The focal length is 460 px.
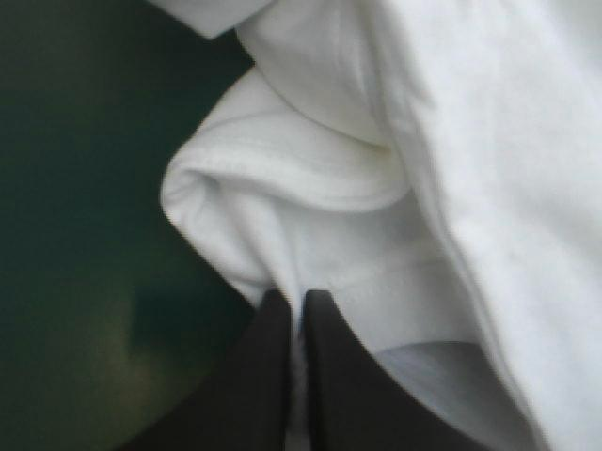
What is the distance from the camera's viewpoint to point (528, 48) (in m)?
0.11

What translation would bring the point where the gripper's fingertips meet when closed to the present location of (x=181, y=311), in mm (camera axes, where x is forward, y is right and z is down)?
(11, -34, -1)

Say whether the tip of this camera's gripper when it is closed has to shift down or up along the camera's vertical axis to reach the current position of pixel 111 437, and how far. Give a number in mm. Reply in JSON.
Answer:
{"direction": "down", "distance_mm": 35}

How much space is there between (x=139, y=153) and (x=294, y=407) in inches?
3.10

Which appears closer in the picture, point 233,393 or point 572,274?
point 233,393

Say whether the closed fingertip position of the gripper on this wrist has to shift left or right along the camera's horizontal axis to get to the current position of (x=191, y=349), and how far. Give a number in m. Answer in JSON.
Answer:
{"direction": "left", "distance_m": 0.031}

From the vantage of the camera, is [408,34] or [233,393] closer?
[233,393]

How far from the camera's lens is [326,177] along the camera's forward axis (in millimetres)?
115

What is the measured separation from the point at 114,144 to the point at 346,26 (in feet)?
0.24

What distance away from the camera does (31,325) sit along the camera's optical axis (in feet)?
0.44

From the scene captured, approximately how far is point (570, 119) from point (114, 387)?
13.6cm

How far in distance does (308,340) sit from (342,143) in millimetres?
49

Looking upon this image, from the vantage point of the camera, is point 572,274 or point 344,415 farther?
point 572,274

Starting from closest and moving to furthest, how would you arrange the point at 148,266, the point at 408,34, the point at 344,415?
the point at 344,415 < the point at 408,34 < the point at 148,266

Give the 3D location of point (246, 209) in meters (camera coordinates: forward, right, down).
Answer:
(0.117, -0.013, 0.002)

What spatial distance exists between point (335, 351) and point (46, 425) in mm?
99

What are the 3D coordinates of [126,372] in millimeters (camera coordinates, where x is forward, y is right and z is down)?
(133, -48, 48)

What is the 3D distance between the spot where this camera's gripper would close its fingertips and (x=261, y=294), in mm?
13

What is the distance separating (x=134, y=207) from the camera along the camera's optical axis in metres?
0.13

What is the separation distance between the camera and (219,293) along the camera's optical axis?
0.13 meters

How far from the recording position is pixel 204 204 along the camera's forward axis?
0.398 ft

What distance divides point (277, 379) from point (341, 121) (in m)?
0.06

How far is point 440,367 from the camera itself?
0.12 metres

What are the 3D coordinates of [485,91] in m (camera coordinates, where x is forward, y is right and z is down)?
(0.105, 0.042, -0.025)

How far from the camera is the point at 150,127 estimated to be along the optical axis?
0.13 m

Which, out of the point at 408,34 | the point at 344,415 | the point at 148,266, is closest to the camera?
the point at 344,415

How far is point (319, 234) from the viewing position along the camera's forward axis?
0.12 m
